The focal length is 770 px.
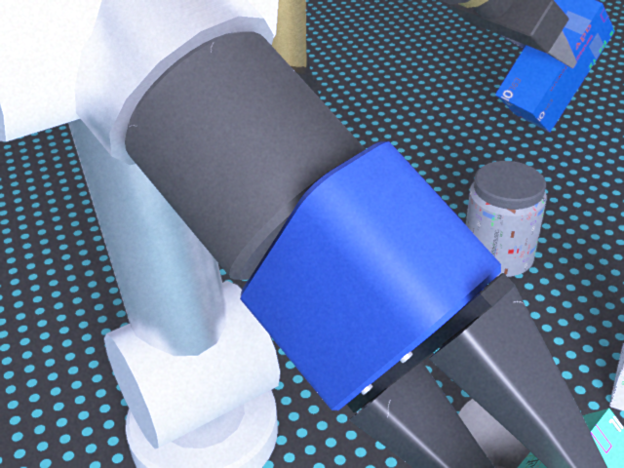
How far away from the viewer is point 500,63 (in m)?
1.365

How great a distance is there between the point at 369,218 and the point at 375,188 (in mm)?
13

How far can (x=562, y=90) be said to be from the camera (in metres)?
1.081

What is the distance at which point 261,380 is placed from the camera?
678mm

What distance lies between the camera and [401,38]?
1.455m

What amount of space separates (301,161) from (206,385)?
16.21 inches

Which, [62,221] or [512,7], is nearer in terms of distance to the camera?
[512,7]

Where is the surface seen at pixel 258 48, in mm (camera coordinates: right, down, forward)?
(-20, -71, 296)

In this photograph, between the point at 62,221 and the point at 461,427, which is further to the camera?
the point at 62,221

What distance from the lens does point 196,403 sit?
648 millimetres

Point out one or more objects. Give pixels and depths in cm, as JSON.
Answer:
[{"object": "box", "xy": [549, 77], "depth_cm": 104.5}]

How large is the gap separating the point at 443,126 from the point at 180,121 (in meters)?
0.967

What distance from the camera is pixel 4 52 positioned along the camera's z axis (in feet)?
0.892

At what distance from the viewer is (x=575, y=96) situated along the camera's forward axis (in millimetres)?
1270

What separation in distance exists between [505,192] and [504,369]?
643mm

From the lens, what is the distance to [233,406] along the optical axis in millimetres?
681

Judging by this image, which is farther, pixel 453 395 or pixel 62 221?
pixel 62 221

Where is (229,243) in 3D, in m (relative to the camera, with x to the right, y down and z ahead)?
(-0.030, 0.003, 0.283)
